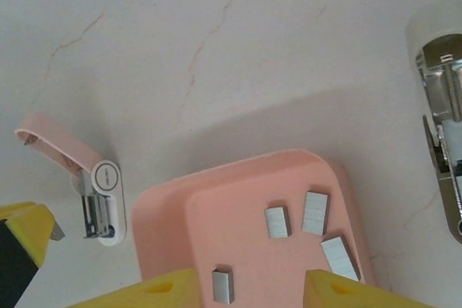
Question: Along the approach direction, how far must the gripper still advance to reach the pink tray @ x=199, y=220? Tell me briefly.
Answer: 0.131 m in the pointing direction.

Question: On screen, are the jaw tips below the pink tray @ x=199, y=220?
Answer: Yes.

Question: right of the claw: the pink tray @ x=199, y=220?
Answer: no

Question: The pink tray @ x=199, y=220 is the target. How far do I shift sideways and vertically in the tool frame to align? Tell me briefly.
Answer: Move the gripper 0.034 m left and 0.077 m down.

